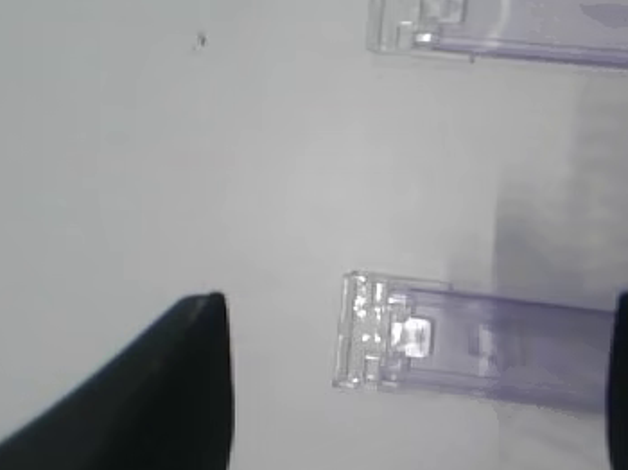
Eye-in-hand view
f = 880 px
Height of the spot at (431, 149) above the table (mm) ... 0
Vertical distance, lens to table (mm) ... 302
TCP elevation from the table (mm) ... 180
